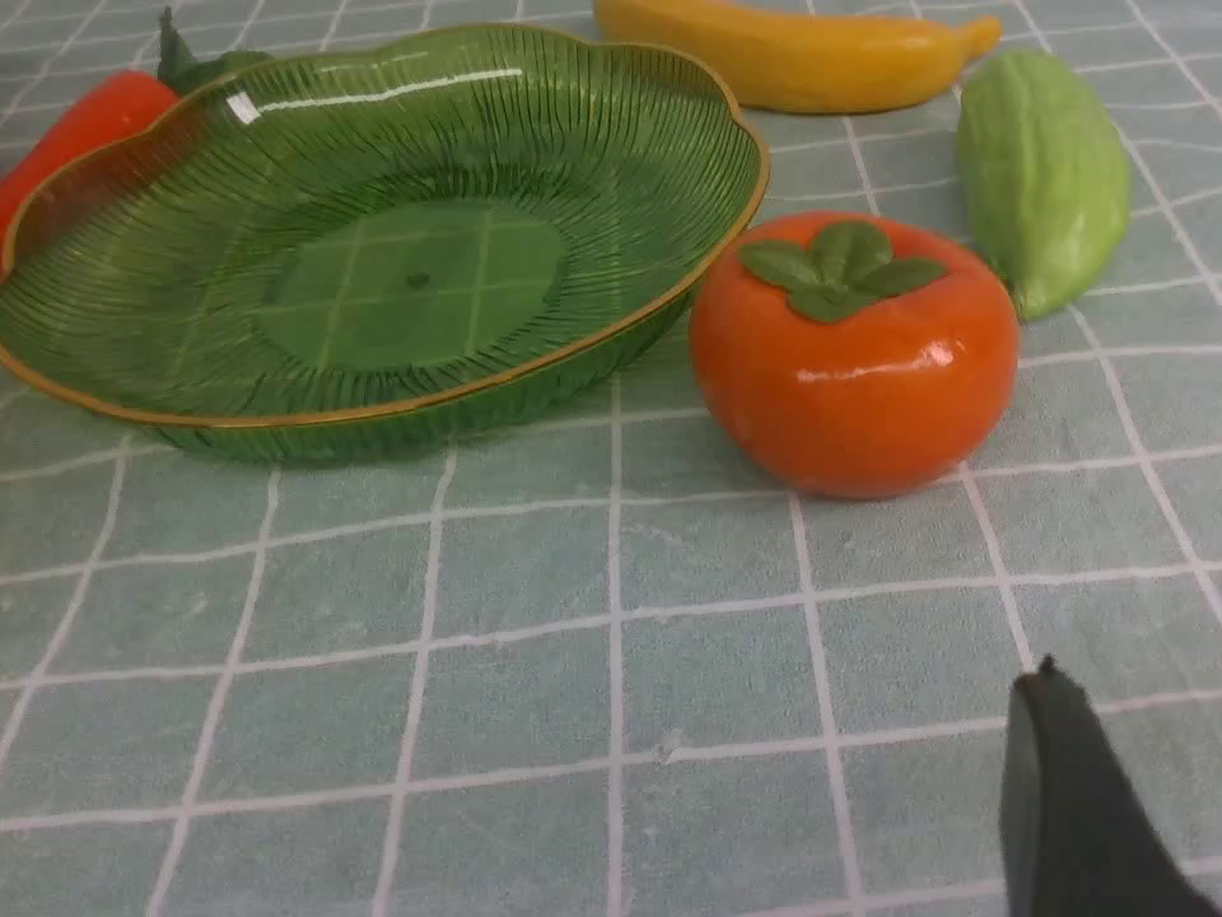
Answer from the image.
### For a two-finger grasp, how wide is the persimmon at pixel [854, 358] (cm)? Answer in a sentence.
To fit around the persimmon at pixel [854, 358], the fingers should spread 8.4 cm.

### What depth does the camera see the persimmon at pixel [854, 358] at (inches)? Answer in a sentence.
Measured from the camera, the persimmon at pixel [854, 358] is 10.8 in away.

